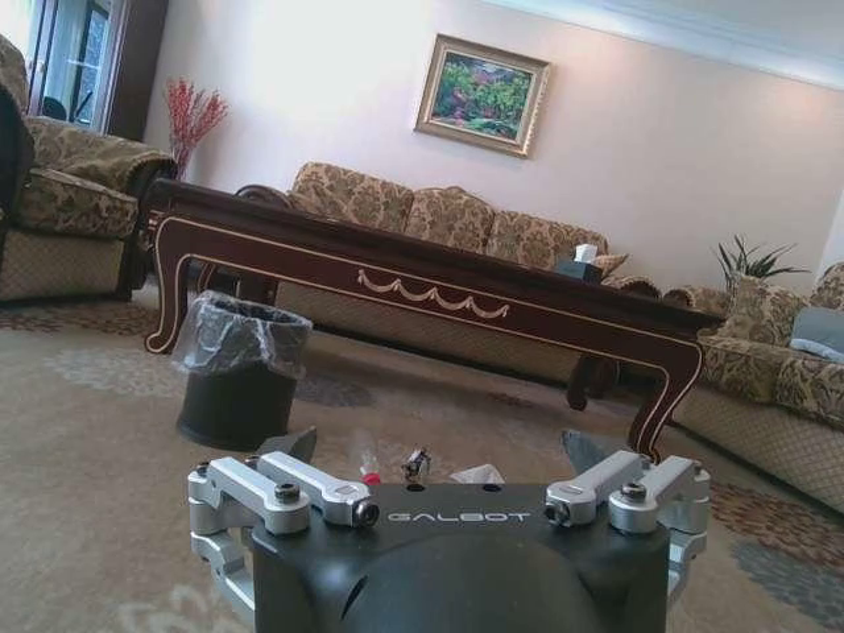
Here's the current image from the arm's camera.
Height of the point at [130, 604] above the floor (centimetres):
0
